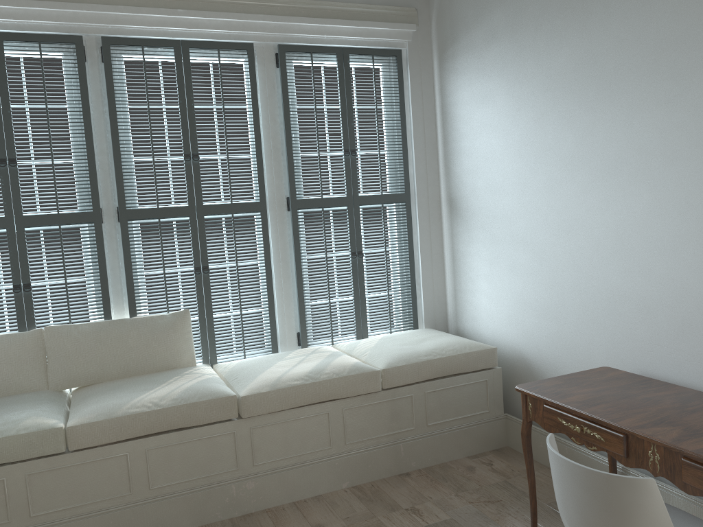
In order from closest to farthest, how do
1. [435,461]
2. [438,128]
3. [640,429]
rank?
1. [640,429]
2. [435,461]
3. [438,128]

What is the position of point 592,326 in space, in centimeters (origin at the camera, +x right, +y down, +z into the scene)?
(122, 32, 308)

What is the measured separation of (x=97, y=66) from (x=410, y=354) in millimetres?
2411

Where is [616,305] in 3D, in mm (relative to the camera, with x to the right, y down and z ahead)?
(1271, 199, 2917)

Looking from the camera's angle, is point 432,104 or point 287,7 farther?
point 432,104

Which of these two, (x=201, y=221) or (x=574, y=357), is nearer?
(x=574, y=357)

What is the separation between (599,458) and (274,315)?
201 centimetres

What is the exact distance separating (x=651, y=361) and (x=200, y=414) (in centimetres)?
212

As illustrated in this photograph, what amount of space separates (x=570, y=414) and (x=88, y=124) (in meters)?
2.86

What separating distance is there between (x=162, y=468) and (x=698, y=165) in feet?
8.91

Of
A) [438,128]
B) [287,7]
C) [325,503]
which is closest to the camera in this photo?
[325,503]

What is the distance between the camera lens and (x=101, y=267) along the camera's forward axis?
344cm

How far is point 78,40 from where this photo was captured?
3331mm

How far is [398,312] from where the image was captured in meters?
4.21

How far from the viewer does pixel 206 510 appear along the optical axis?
2.98 metres

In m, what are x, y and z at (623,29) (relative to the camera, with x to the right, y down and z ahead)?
(1.22, -1.05, 2.73)

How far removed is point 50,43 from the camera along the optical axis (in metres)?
3.28

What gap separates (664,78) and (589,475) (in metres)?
1.74

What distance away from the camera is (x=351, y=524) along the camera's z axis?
2.88m

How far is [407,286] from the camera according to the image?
13.8 feet

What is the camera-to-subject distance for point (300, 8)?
383 cm

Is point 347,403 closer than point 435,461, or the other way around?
point 347,403

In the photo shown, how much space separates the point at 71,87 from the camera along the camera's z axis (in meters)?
3.39
